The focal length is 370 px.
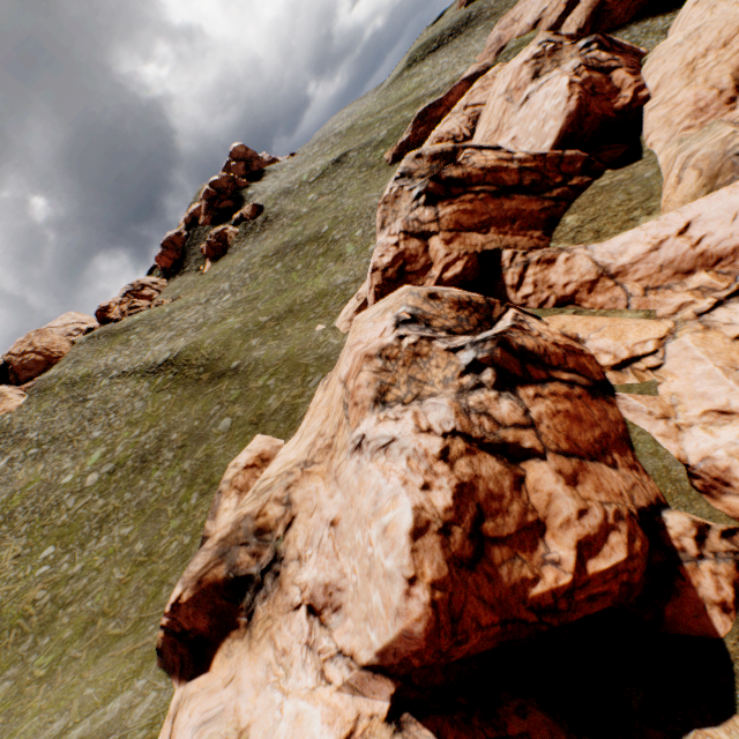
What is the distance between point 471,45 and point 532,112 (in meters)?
45.7

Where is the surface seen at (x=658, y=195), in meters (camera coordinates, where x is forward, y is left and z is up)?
(19.70, -15.42, 9.27)

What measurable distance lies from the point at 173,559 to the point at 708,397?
85.3ft

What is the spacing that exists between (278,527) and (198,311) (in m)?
38.5

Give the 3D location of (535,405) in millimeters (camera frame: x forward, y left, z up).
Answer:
(12109, -5430, -1192)

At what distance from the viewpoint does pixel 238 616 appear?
49.5 ft

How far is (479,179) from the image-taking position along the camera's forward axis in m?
23.8

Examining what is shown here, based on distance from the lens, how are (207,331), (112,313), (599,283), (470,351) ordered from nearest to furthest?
1. (470,351)
2. (599,283)
3. (207,331)
4. (112,313)

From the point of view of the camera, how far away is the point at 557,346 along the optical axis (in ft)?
48.4

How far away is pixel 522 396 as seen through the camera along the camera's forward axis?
12250mm

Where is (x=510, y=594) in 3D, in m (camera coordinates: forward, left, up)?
(9.27, -3.55, -5.64)

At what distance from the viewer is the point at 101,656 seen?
1772 cm

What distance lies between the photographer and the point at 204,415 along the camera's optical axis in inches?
1161

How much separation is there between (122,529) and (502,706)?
1012 inches

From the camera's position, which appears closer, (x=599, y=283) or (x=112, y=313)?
(x=599, y=283)

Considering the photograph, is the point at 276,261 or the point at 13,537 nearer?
the point at 13,537

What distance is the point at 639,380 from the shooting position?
14.5 metres

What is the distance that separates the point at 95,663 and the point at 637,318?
2949 centimetres

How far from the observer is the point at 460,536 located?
943 cm

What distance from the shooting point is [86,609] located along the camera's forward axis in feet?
68.8

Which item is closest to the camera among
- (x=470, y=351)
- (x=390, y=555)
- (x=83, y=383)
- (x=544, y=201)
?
(x=390, y=555)

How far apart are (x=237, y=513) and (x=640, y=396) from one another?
711 inches
